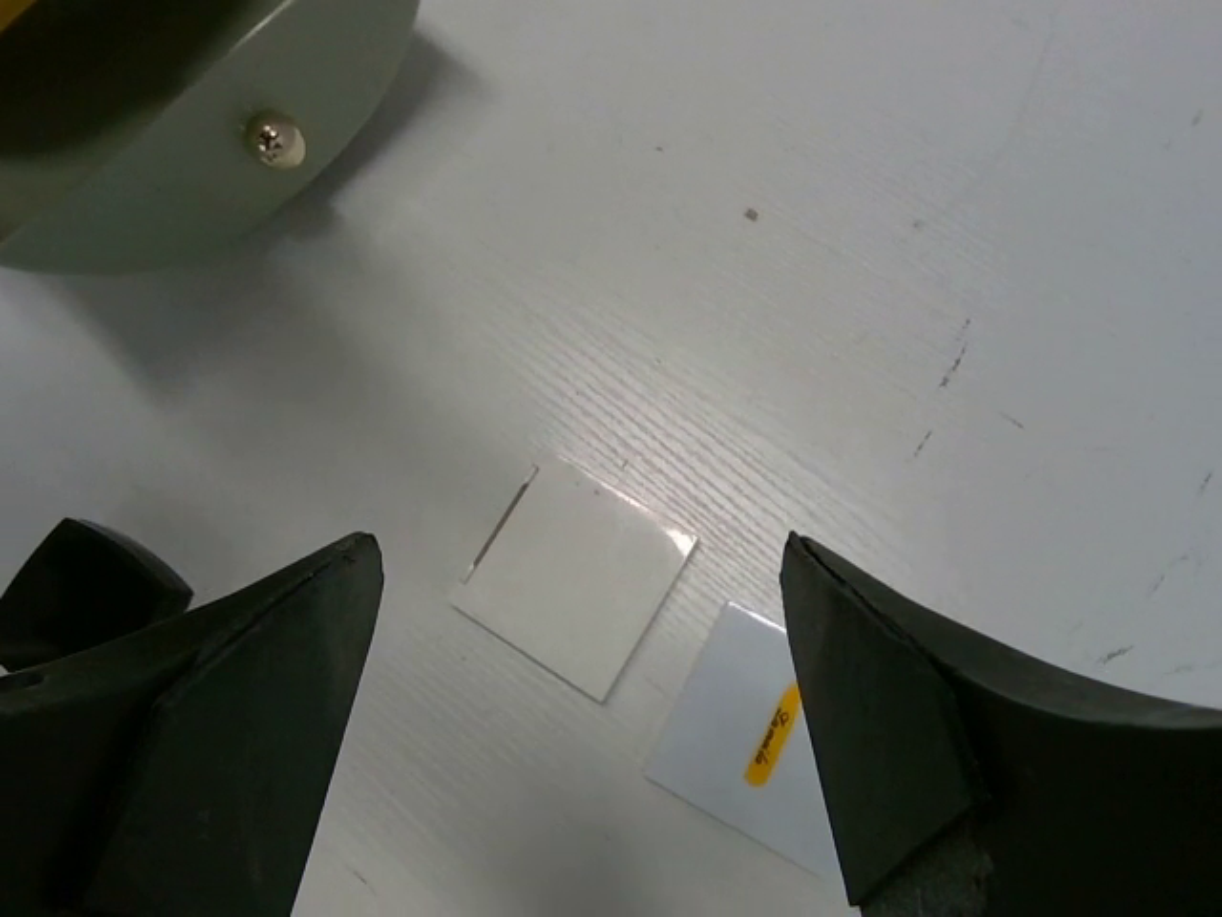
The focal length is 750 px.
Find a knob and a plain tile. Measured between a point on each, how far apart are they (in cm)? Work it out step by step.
Knob: pixel (272, 138), depth ≈ 30.3 cm
Plain tile: pixel (575, 577), depth ≈ 31.0 cm
Difference in the image plane ≈ 21.9 cm
Depth difference = 31.0 - 30.3 = 0.7 cm
Total distance = √(difference in the image plane² + depth difference²) = √(21.9² + 0.7²) = 21.9 cm
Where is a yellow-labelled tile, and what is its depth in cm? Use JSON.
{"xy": [734, 736], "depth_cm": 28.6}
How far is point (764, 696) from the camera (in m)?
0.287
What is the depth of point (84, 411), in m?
0.355
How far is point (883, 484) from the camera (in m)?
0.307
